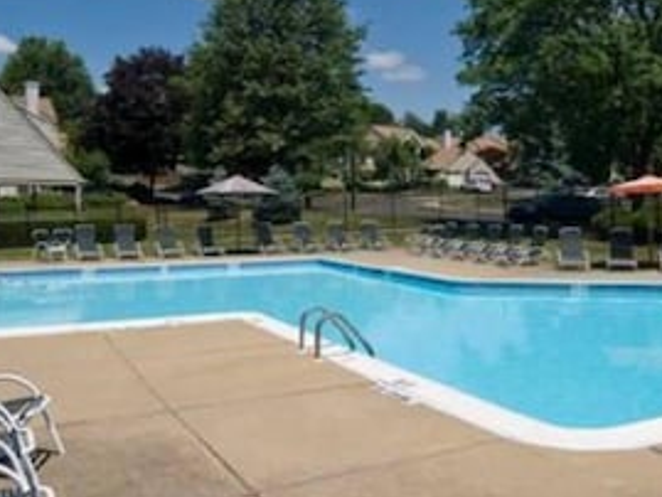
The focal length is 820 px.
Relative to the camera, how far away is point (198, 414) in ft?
24.0

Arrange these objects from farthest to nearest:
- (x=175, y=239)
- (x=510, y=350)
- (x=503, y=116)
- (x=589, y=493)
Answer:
1. (x=503, y=116)
2. (x=175, y=239)
3. (x=510, y=350)
4. (x=589, y=493)

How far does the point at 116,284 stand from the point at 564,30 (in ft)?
56.9

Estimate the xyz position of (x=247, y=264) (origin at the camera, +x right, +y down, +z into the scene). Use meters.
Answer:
(-2.21, 0.39, 23.32)

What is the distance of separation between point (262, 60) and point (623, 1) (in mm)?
20734

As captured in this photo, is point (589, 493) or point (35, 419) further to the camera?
point (35, 419)

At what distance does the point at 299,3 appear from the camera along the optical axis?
45524 mm

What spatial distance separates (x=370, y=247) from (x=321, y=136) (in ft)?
67.0

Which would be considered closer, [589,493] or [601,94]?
[589,493]

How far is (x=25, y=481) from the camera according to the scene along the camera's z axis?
4.30 m

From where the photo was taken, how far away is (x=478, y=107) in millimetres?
31533

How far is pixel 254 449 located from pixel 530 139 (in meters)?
26.9

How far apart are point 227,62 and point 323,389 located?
38.5 metres

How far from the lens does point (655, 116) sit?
2736cm

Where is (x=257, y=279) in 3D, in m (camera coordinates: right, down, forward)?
(-1.84, 0.75, 22.10)

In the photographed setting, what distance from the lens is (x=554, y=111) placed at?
29.3m

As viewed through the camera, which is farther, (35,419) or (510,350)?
(510,350)

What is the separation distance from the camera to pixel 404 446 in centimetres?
615

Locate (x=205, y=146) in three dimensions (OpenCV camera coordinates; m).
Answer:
(-6.65, -5.64, 45.75)

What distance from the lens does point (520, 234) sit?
25.4 m

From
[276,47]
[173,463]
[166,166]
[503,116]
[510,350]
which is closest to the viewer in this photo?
[173,463]

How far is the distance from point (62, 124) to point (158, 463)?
68.0 m

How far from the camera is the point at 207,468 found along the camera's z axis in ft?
19.2
